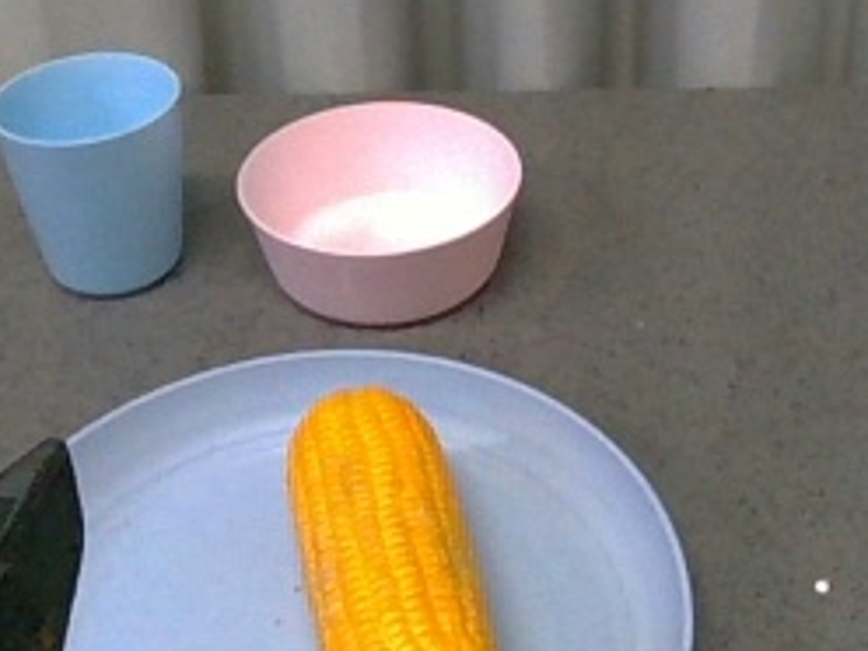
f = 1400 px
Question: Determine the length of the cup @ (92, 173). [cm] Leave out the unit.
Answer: 11

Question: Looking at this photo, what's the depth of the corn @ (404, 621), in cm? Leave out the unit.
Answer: 38

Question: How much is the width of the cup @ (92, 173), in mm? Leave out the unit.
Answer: 67

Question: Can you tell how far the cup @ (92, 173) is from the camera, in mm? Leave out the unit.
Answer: 550

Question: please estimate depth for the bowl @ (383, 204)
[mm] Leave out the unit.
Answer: 636

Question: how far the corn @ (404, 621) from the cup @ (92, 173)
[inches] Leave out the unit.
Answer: 10

